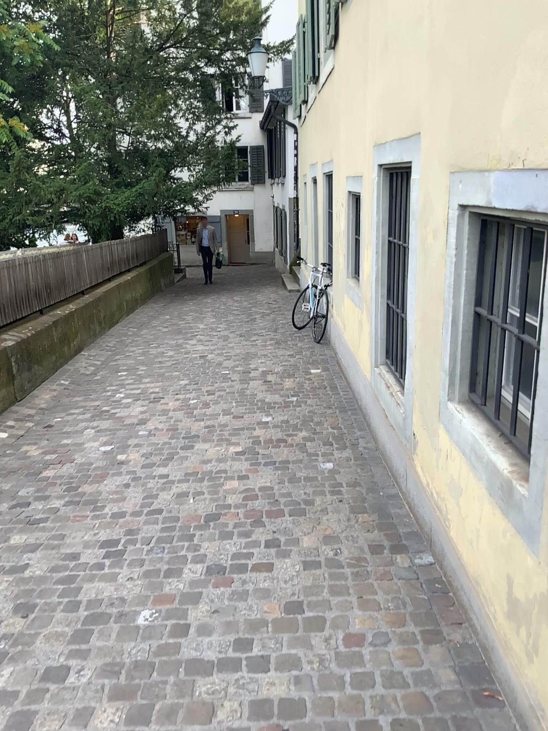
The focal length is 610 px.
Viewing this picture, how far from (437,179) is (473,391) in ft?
2.87

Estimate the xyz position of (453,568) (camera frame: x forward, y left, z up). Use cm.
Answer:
(243, -73, -84)

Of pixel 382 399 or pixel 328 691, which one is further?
pixel 382 399

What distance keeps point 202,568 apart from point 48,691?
0.84 m

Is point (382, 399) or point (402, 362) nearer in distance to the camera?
point (402, 362)

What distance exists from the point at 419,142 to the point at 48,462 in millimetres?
3096

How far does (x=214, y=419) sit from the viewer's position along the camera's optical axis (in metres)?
4.76

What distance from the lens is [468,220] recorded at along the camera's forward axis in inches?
88.2

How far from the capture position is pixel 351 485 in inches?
138

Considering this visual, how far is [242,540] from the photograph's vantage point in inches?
116

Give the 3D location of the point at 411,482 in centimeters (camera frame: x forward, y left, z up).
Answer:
(319, -73, -66)

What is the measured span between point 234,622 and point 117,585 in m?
0.61

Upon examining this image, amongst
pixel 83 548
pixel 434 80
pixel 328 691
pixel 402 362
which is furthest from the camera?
pixel 402 362

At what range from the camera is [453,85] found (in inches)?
86.1

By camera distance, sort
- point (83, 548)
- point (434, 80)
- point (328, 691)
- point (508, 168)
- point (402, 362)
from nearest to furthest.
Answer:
point (508, 168)
point (328, 691)
point (434, 80)
point (83, 548)
point (402, 362)

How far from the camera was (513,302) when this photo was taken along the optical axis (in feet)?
6.59

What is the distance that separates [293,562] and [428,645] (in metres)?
0.74

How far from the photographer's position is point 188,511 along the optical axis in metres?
3.28

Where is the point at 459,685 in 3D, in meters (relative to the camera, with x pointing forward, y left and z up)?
(1.94, -0.60, -1.05)

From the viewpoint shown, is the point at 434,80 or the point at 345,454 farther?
the point at 345,454

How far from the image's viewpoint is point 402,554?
8.95 ft

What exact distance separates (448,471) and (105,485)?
212cm

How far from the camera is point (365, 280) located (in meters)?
4.39
